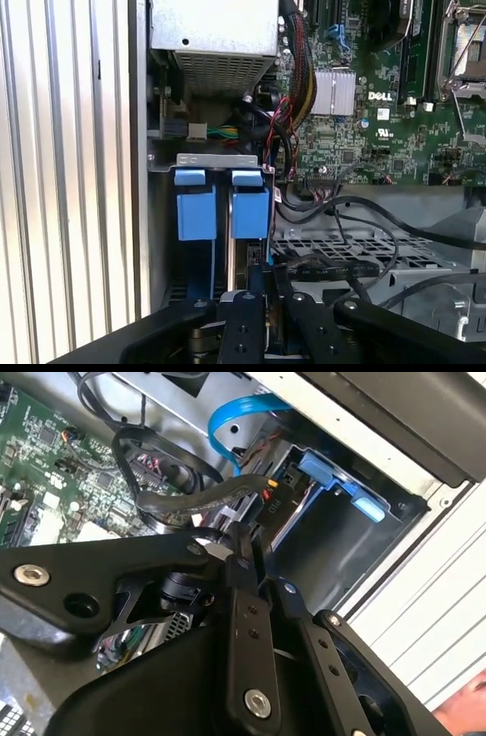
Tell me the depth offset from point <433, 474> to point <447, 691>. I need it in cm. A rough figure will do. Don't use digits.

Twenty-six centimetres.

Verify: point <421, 707> has smaller depth from the camera than point <21, 634>. Yes or no?

No.

What depth would a depth sensor at the camera report for point <12, 637>? I need it in cm. A rough figure will do. Don't use digits.

Seven centimetres.

